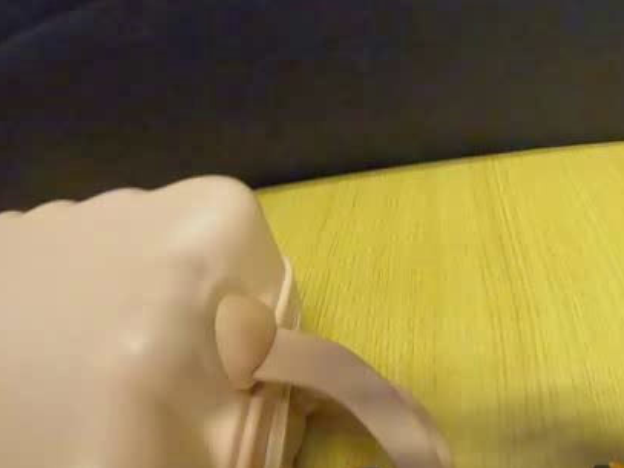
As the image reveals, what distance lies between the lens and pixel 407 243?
335 mm

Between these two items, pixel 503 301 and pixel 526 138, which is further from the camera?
pixel 526 138

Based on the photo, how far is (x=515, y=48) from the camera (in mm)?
315

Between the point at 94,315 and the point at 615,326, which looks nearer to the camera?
the point at 94,315

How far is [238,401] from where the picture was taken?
0.550ft

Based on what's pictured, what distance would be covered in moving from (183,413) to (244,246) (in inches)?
3.31

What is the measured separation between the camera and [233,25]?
13.33 inches

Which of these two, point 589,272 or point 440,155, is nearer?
point 589,272

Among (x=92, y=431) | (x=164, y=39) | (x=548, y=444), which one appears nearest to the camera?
(x=92, y=431)

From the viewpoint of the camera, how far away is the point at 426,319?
277mm

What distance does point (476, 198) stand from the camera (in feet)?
1.152

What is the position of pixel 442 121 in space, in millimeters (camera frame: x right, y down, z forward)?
(100, -103, 375)

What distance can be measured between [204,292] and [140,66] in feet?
0.938

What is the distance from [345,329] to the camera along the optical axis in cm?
29.5

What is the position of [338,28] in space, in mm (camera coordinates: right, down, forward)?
(9, -167, 330)

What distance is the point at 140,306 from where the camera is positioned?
0.525 ft

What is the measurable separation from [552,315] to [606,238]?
0.271 ft

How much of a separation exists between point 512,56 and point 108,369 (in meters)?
0.338

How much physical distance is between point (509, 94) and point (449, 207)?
11.4 cm

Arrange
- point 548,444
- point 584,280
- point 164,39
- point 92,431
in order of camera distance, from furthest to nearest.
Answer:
point 164,39, point 584,280, point 548,444, point 92,431

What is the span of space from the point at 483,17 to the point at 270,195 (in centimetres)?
24.9

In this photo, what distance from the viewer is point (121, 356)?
0.143m

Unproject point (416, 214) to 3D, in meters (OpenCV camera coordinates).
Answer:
(0.077, -0.017, 0.357)
